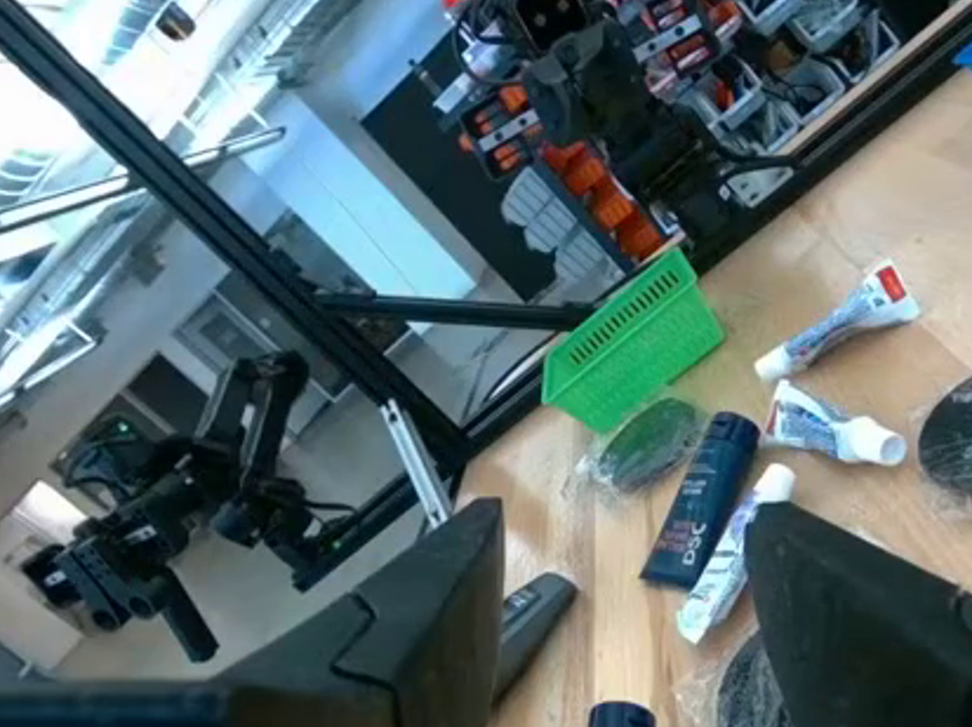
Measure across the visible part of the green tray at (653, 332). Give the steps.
Physical span ≈ 13.6 cm
Opposite edges: (563, 408), (698, 292)
Span in the image = √((698 − 563)² + (408 − 292)²) = 178 px
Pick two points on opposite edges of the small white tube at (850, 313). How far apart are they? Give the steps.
Physical span ≈ 9.6 cm
Opposite edges: (756, 361), (905, 286)
Span in the image = √((905 − 756)² + (361 − 286)²) = 167 px
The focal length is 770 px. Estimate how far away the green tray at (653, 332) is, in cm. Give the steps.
Distance = focal length × physical span ÷ span in the image = 770 × 13.6 ÷ 178 = 58.8 cm
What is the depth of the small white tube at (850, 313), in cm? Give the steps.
Distance = focal length × physical span ÷ span in the image = 770 × 9.6 ÷ 167 = 44.3 cm
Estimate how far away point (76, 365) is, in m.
4.185
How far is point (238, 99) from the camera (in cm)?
416.0
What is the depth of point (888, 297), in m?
0.425
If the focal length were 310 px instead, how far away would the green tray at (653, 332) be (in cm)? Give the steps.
Distance = focal length × physical span ÷ span in the image = 310 × 13.6 ÷ 178 = 23.7 cm
